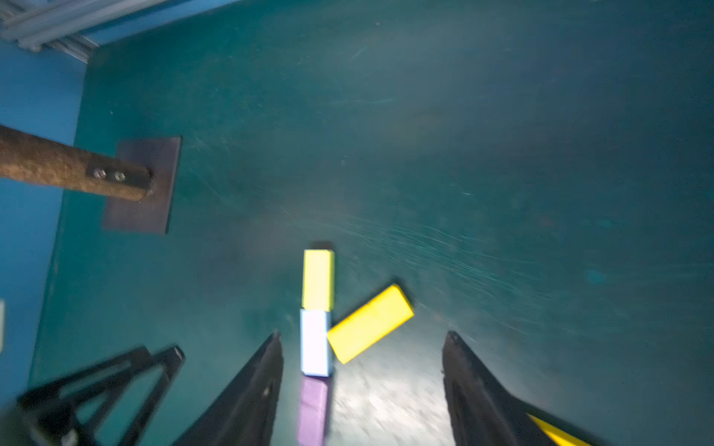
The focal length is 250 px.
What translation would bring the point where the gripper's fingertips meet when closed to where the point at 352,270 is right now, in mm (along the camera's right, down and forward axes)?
(-4, 10, 192)

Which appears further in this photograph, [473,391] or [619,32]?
[619,32]

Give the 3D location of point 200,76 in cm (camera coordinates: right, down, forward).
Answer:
(-25.4, -20.9, 40.7)

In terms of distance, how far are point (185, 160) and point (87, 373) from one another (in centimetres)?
30.8

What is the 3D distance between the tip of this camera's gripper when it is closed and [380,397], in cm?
20.7

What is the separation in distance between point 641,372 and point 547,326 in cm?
6.9

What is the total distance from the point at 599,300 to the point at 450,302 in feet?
0.409

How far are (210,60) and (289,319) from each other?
1.311ft

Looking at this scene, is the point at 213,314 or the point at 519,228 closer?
the point at 519,228

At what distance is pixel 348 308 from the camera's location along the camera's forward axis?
0.283m

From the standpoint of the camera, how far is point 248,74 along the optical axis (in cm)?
37.8

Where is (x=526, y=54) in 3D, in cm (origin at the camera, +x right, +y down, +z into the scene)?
(18.4, -16.0, 26.9)

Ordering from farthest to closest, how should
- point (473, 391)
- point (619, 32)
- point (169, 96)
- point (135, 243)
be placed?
point (169, 96), point (135, 243), point (619, 32), point (473, 391)

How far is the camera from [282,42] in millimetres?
369

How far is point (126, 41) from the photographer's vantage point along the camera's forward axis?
482 mm

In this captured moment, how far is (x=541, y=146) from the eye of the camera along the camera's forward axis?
25.2cm

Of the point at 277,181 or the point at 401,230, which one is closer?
the point at 401,230

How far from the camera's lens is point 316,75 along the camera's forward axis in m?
0.342

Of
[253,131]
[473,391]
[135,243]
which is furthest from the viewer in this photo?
[135,243]

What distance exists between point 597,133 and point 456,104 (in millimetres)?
133

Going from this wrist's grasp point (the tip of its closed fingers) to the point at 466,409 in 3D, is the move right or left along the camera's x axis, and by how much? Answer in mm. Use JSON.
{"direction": "right", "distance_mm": 35}

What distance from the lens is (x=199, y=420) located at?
0.060 meters

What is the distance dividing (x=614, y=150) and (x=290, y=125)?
354 millimetres

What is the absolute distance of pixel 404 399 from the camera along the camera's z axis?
9.88 inches

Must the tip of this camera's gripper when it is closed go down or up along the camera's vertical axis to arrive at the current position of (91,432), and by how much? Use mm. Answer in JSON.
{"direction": "down", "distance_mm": 66}

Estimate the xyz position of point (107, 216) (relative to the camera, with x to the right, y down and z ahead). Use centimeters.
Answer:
(-41.8, 0.4, 41.8)

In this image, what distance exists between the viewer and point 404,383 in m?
0.254
